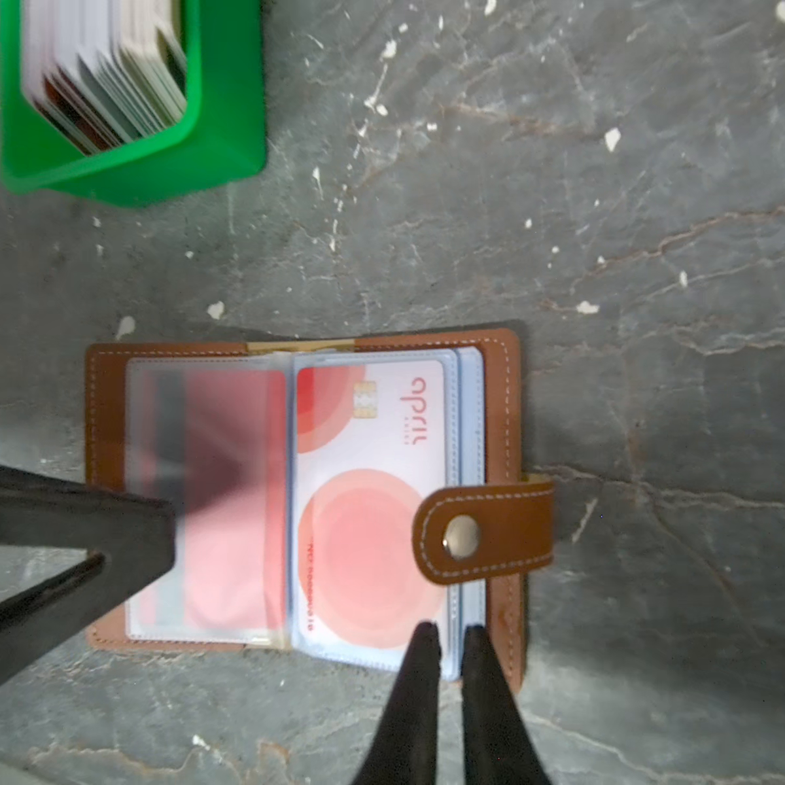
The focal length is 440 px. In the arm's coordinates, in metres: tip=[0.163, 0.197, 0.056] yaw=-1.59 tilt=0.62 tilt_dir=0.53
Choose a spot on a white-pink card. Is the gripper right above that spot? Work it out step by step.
White-pink card: at (367, 543)
Going straight down, the gripper lands at: (493, 579)
Error right in the picture ≈ -0.040 m
Error up in the picture ≈ 0.007 m
Picture right, in the arm's axes = (cos(yaw), sin(yaw)) = (cos(-1.59), sin(-1.59)) = (-0.019, -1.000)
Picture up, in the arm's axes = (-sin(yaw), cos(yaw)) = (1.000, -0.019)
Move = error right · picture right + error up · picture up = -0.040 · (-0.019, -1.000) + 0.007 · (1.000, -0.019) = (0.008, 0.040) m
Goal = tip + move = (0.163, 0.197) + (0.008, 0.040) = (0.171, 0.237) m
Distance to move = √(0.008² + 0.040²) = 0.041 m
Lined up (within 0.02 m)? 0.041 ≥ 0.02, so no
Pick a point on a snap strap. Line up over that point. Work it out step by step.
Snap strap: at (503, 530)
Going straight down, the gripper lands at: (493, 579)
Error right in the picture ≈ 0.008 m
Error up in the picture ≈ 0.019 m
Picture right, in the arm's axes = (cos(yaw), sin(yaw)) = (cos(-1.59), sin(-1.59)) = (-0.019, -1.000)
Picture up, in the arm's axes = (-sin(yaw), cos(yaw)) = (1.000, -0.019)
Move = error right · picture right + error up · picture up = 0.008 · (-0.019, -1.000) + 0.019 · (1.000, -0.019) = (0.019, -0.008) m
Goal = tip + move = (0.163, 0.197) + (0.019, -0.008) = (0.182, 0.189) m
Distance to move = √(0.019² + (-0.008)²) = 0.021 m
Lined up already (within 0.02 m)? 0.021 ≥ 0.02, so no
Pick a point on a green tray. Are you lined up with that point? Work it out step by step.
Green tray: at (217, 136)
Going straight down, the gripper lands at: (493, 579)
Error right in the picture ≈ -0.087 m
Error up in the picture ≈ 0.133 m
Picture right, in the arm's axes = (cos(yaw), sin(yaw)) = (cos(-1.59), sin(-1.59)) = (-0.019, -1.000)
Picture up, in the arm's axes = (-sin(yaw), cos(yaw)) = (1.000, -0.019)
Move = error right · picture right + error up · picture up = -0.087 · (-0.019, -1.000) + 0.133 · (1.000, -0.019) = (0.135, 0.084) m
Goal = tip + move = (0.163, 0.197) + (0.135, 0.084) = (0.298, 0.281) m
Distance to move = √(0.135² + 0.084²) = 0.159 m
Lined up (within 0.02 m)? 0.159 ≥ 0.02, so no
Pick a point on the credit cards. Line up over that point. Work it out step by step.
Credit cards: at (116, 74)
Going straight down, the gripper lands at: (493, 579)
Error right in the picture ≈ -0.103 m
Error up in the picture ≈ 0.142 m
Picture right, in the arm's axes = (cos(yaw), sin(yaw)) = (cos(-1.59), sin(-1.59)) = (-0.019, -1.000)
Picture up, in the arm's axes = (-sin(yaw), cos(yaw)) = (1.000, -0.019)
Move = error right · picture right + error up · picture up = -0.103 · (-0.019, -1.000) + 0.142 · (1.000, -0.019) = (0.144, 0.100) m
Goal = tip + move = (0.163, 0.197) + (0.144, 0.100) = (0.307, 0.297) m
Distance to move = √(0.144² + 0.100²) = 0.175 m
Lined up already (within 0.02 m)? 0.175 ≥ 0.02, so no
